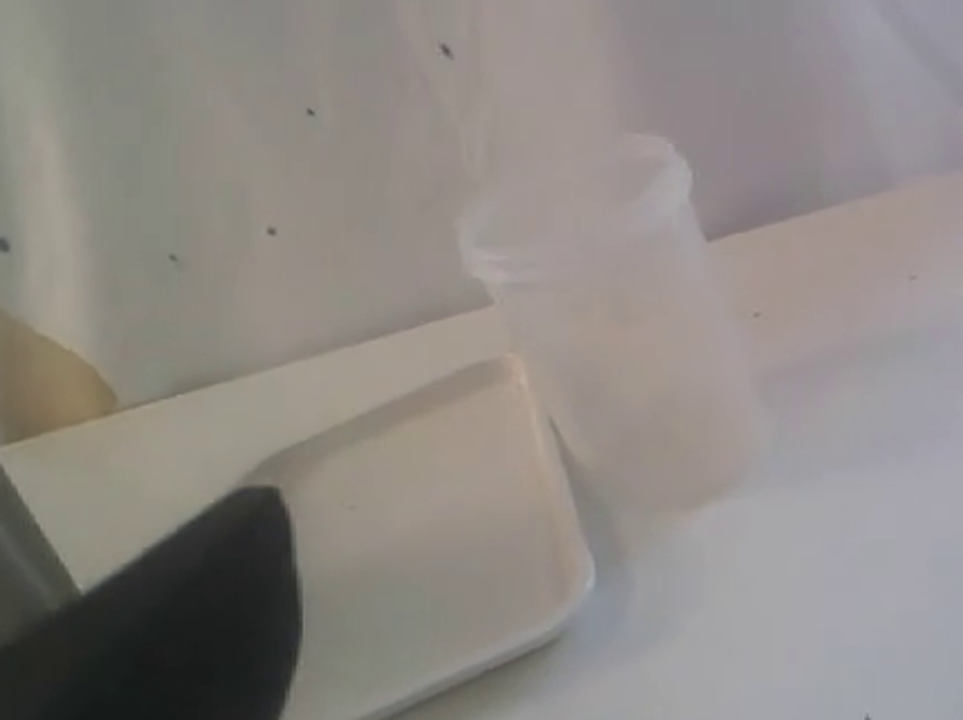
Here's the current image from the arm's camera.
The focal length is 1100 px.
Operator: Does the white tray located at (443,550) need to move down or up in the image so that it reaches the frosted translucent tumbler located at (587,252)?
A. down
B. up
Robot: B.
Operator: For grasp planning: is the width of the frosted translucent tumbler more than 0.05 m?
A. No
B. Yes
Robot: B.
